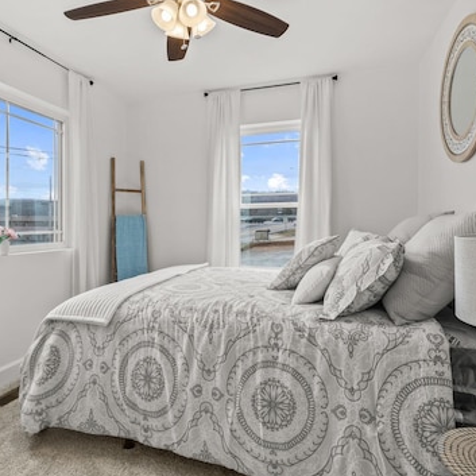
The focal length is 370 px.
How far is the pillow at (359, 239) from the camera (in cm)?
231.8
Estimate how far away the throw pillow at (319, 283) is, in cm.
179.9
